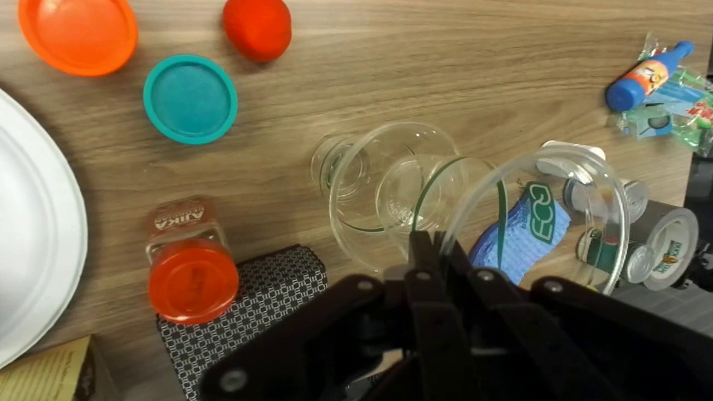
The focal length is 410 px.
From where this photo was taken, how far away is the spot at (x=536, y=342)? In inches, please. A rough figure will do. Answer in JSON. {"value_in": 4}
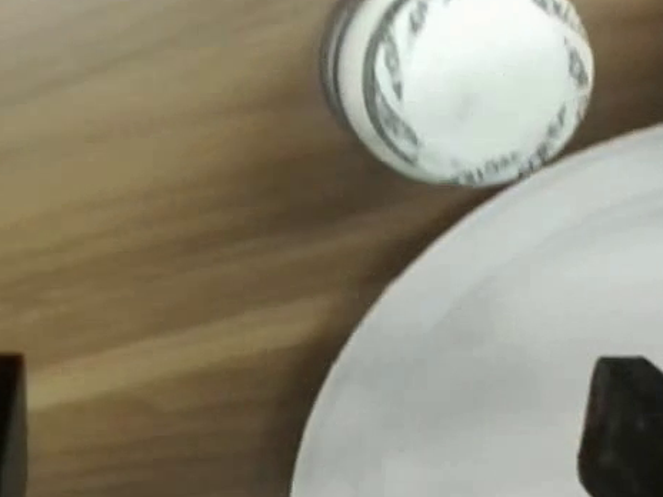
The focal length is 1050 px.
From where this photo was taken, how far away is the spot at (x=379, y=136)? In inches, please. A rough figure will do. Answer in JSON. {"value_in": 8}
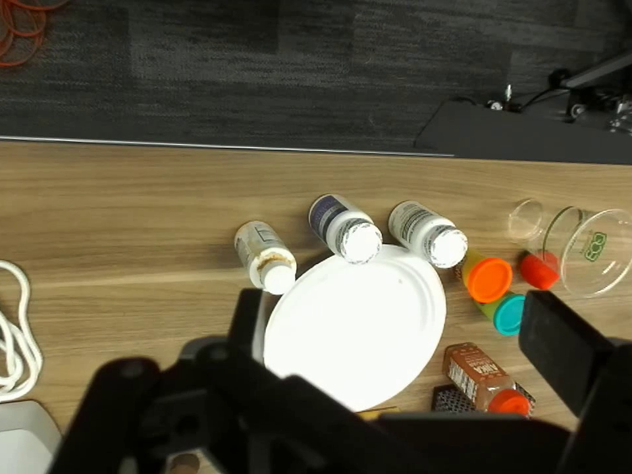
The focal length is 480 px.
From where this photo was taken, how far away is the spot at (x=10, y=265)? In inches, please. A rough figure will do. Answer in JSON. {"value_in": 16}
